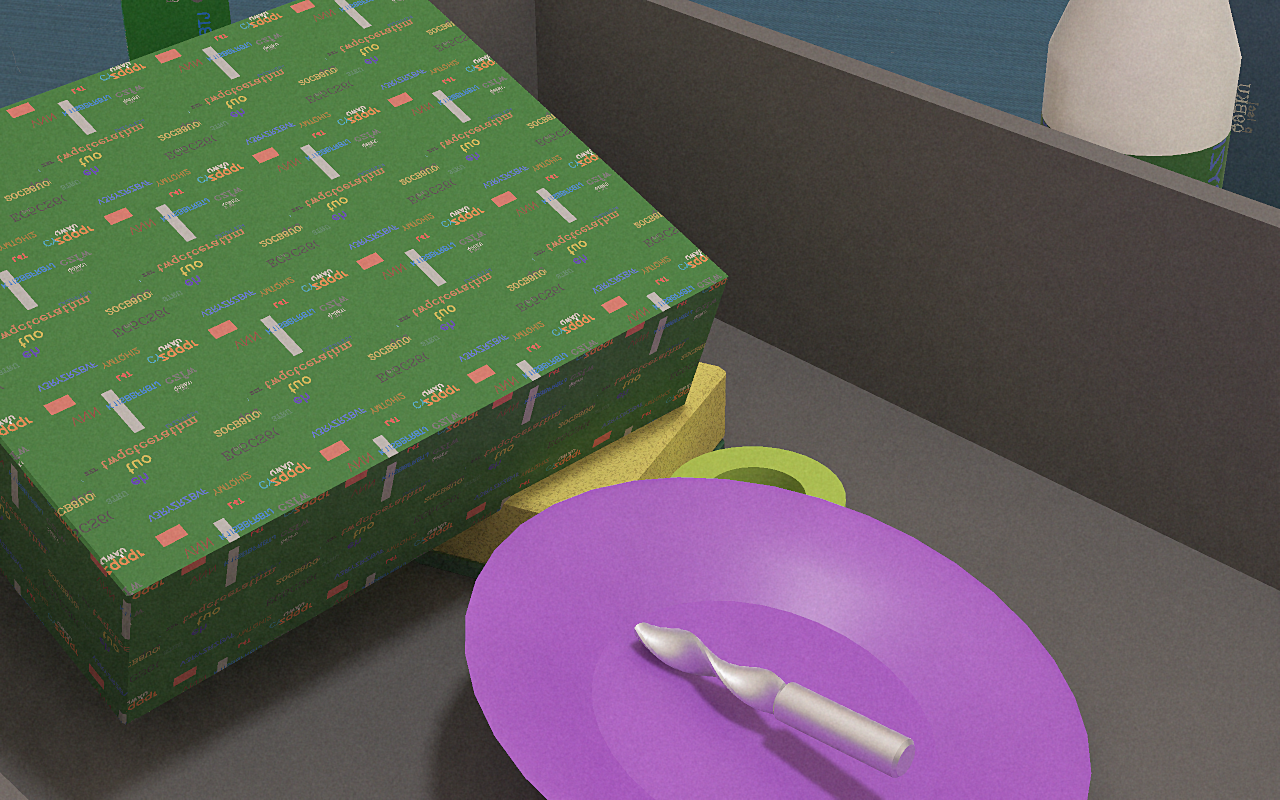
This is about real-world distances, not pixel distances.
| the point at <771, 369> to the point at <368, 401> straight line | 22.7 centimetres |
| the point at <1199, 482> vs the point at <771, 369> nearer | the point at <1199, 482> |
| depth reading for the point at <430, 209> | 61.7 centimetres |
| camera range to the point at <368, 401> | 56.4 centimetres |
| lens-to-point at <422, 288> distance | 59.5 centimetres |
